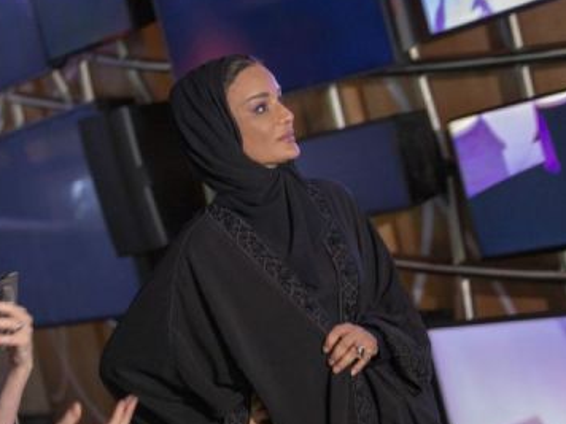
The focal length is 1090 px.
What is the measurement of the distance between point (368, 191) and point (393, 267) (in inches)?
30.2

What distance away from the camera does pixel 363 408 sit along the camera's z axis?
1936 millimetres

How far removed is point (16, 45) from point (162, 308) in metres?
2.38

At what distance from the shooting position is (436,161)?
2.87m

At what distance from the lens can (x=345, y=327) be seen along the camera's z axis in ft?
6.15

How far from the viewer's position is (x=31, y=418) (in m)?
5.77

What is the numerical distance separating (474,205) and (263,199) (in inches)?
33.3

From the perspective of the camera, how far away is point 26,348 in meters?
1.71

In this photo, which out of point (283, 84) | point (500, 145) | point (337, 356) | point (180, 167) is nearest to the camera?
point (337, 356)

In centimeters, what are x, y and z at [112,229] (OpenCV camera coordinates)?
(-56, 6, 358)

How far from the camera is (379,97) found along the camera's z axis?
3.20 metres

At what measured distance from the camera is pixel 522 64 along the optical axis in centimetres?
272

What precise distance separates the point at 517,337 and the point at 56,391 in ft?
10.8

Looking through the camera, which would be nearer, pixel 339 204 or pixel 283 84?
pixel 339 204

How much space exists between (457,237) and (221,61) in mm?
1150

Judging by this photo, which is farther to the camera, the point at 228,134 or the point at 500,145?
the point at 500,145

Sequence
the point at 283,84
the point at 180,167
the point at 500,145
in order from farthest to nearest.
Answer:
the point at 180,167 → the point at 283,84 → the point at 500,145

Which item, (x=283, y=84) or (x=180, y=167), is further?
(x=180, y=167)

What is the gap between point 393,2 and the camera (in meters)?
2.76

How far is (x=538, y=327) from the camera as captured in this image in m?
2.58

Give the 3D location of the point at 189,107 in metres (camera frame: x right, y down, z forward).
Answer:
(-0.17, -0.19, 2.00)

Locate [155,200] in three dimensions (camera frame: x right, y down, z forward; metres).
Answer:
(-0.40, -0.04, 3.44)

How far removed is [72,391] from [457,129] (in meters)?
3.12
